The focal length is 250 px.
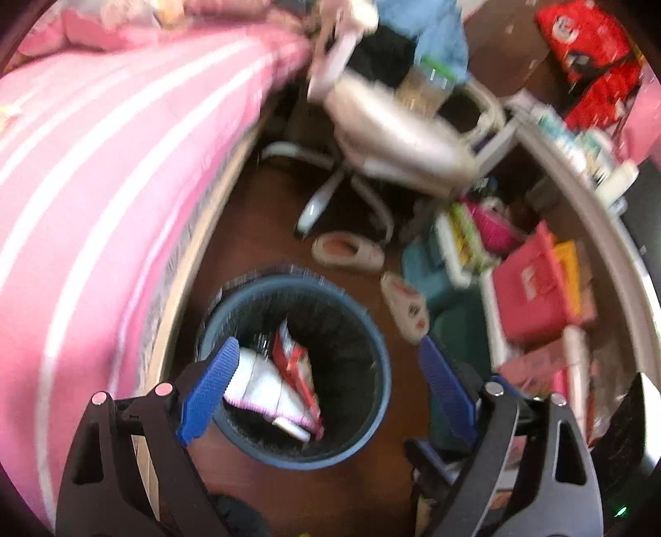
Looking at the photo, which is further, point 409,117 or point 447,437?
point 447,437

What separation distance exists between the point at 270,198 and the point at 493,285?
740 millimetres

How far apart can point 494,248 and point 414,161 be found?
1.308 feet

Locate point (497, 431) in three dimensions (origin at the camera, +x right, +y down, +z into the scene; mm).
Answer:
(47, 45, 48)

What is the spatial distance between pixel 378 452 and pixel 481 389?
68.1 cm

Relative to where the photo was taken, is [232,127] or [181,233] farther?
[232,127]

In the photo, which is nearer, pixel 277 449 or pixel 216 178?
pixel 277 449

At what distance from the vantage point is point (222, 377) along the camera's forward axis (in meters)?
0.093

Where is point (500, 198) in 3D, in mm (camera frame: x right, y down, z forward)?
(597, -244, 713)

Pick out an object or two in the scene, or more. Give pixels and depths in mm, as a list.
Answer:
- white swivel chair (397, 136): 445 mm
- round dark blue trash bin (374, 409): 321 mm
- red snack packet (296, 364): 374 mm

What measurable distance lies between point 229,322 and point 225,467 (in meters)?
0.385

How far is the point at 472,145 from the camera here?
0.685 meters

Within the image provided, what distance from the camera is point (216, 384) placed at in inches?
3.42

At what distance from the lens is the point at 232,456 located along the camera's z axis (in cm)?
41.5

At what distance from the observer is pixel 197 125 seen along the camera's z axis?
248mm

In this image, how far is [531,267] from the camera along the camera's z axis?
0.459 m

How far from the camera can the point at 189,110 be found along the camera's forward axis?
0.230m

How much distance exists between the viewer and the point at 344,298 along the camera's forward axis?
1.273 ft
